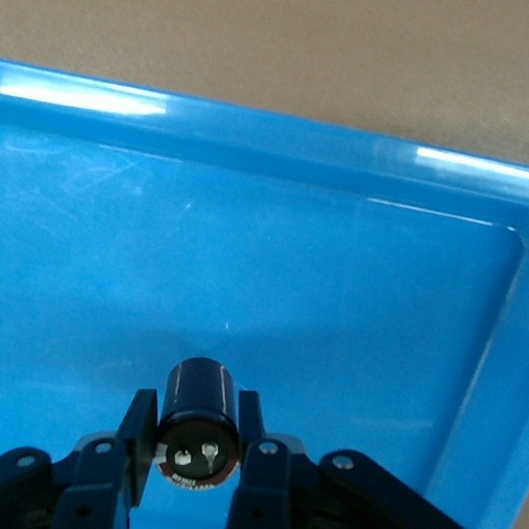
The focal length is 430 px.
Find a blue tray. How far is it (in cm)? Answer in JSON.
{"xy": [78, 234], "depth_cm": 19.2}
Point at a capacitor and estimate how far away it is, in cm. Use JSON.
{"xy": [198, 435], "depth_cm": 14.4}
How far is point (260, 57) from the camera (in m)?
0.17
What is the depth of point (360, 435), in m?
0.22
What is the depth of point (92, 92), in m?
0.14
